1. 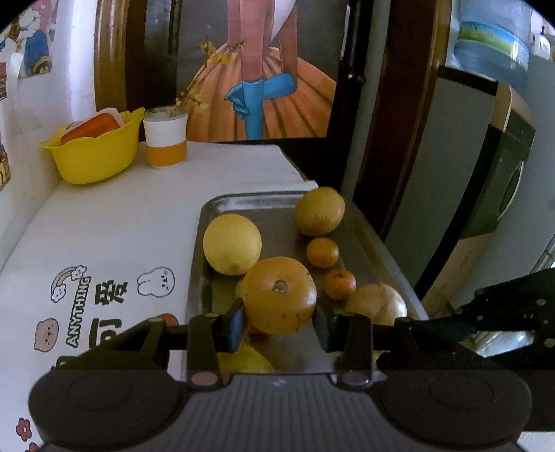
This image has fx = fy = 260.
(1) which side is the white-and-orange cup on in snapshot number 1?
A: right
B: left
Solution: B
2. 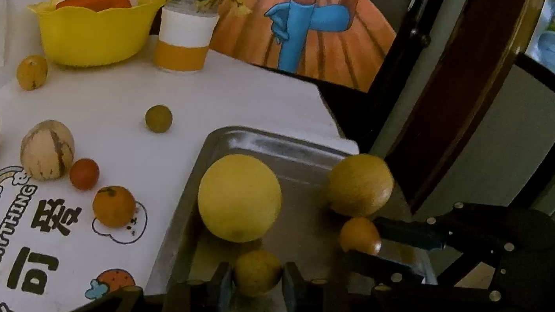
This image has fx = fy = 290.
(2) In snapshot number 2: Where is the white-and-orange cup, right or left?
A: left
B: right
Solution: A
